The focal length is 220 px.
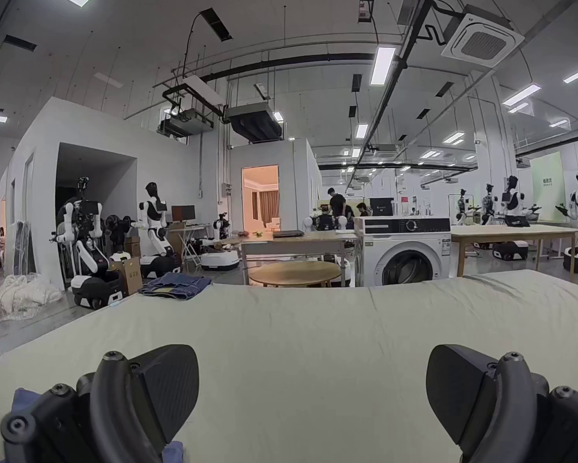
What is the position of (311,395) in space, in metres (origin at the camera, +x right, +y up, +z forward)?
(0.032, -0.275, 0.313)

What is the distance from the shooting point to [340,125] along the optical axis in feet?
27.25

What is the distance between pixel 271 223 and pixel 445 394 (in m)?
6.94

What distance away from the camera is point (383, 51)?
2.54 m

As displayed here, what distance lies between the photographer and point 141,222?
10.171 ft

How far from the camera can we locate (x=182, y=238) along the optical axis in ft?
13.72

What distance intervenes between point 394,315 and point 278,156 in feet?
20.35

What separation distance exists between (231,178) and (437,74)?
7182mm

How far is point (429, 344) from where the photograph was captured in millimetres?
399

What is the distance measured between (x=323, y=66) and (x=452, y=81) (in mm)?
4249

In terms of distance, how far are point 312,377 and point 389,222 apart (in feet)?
3.60

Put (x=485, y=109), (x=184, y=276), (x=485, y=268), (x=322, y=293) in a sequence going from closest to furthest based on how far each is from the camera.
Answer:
(x=322, y=293) < (x=184, y=276) < (x=485, y=268) < (x=485, y=109)

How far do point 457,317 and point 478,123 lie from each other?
7.35 m

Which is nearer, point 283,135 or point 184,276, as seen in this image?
point 184,276

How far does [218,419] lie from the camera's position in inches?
10.04

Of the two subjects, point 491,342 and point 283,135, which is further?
point 283,135

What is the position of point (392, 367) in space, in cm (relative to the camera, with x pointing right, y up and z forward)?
(19.9, -26.6, 35.6)

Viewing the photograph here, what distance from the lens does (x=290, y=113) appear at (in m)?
8.11

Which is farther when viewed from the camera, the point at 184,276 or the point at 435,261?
the point at 435,261

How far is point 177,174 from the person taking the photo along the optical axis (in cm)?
529.8

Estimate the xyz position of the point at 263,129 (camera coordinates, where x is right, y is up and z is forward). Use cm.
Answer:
(-68.5, 263.2, 548.4)

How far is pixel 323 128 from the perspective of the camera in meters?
8.56

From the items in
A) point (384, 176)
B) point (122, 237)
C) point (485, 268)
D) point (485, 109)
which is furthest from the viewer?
point (384, 176)
